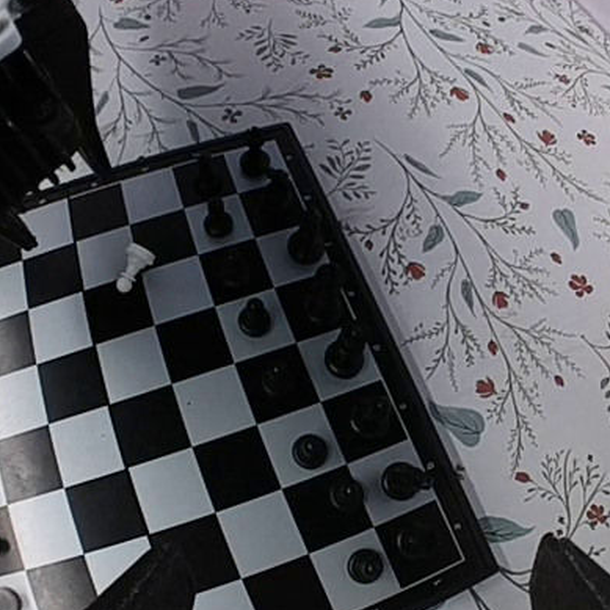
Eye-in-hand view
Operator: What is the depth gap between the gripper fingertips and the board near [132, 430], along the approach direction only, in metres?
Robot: 0.117 m.
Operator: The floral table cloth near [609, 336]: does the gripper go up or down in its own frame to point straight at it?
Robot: Down.
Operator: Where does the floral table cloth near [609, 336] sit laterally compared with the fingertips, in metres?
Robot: Right 0.158 m.
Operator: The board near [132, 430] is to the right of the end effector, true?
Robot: No.
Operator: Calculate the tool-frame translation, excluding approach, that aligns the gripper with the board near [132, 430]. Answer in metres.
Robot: Left 0.101 m and down 0.062 m.
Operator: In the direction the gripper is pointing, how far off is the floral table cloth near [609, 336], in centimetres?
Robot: 20.3 cm.
